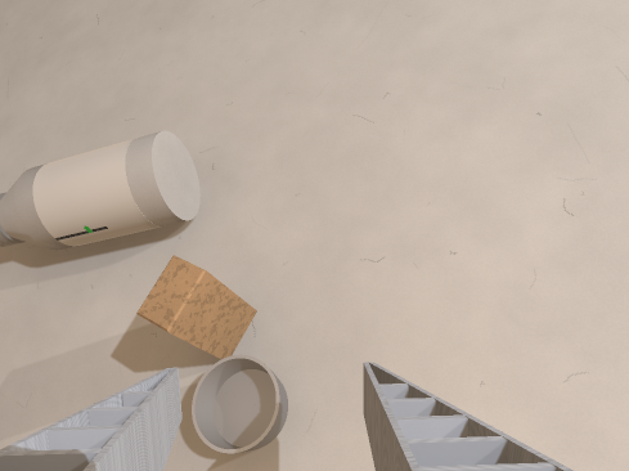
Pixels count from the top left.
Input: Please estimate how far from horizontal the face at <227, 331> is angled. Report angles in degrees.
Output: 90
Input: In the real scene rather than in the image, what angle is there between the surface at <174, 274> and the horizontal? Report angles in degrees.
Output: 0
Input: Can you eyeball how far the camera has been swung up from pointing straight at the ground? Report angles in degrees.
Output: 32
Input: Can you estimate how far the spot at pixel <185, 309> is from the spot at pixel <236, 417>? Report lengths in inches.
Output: 2.3
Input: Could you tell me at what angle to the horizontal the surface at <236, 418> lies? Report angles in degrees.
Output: 0
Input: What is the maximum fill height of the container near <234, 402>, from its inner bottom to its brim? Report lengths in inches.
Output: 0.5
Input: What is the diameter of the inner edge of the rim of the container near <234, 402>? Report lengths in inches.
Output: 1.5
